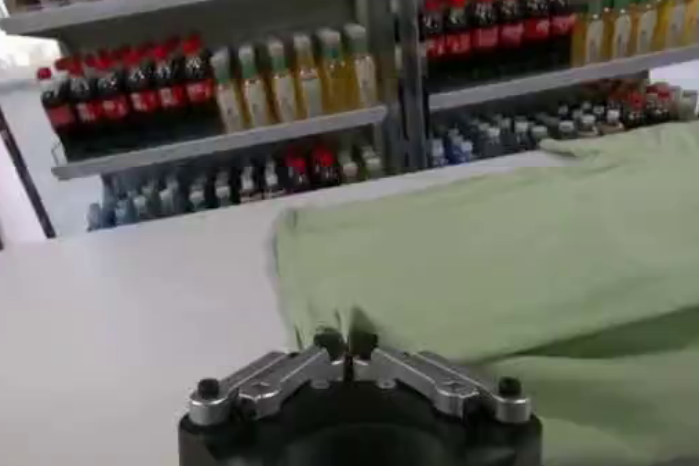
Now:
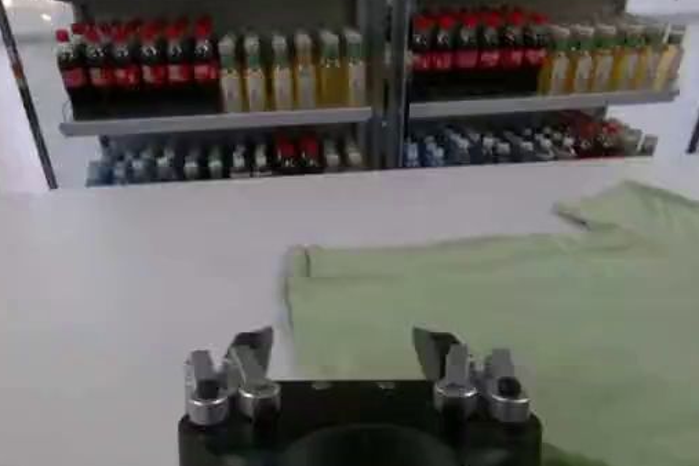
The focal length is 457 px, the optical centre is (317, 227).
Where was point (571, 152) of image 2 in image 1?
[618, 126]
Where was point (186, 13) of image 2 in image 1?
[175, 32]
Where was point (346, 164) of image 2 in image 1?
[365, 172]
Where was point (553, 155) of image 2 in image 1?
[598, 131]
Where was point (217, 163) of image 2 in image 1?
[224, 188]
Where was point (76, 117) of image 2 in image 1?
[69, 159]
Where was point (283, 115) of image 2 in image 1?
[289, 126]
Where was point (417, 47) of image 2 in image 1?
[428, 32]
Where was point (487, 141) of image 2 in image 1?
[520, 126]
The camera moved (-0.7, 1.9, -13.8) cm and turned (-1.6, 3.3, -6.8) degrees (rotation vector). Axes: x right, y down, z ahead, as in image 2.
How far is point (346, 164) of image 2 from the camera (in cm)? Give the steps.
Same point in image 1: (365, 172)
Lens distortion: small
With the camera's turn undone = (365, 172) rotated by (1.6, -3.3, 6.8) degrees = (346, 164)
Shift in x = 346 - 346 = 0 px, too small to triangulate
Depth ≈ 143.3 cm
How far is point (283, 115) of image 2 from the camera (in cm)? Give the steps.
Same point in image 1: (289, 126)
Lens distortion: small
With the camera's turn undone = (289, 126) rotated by (1.6, -3.3, 6.8) degrees = (275, 108)
Shift in x = 275 - 283 = -8 px, too small to triangulate
Depth ≈ 131.4 cm
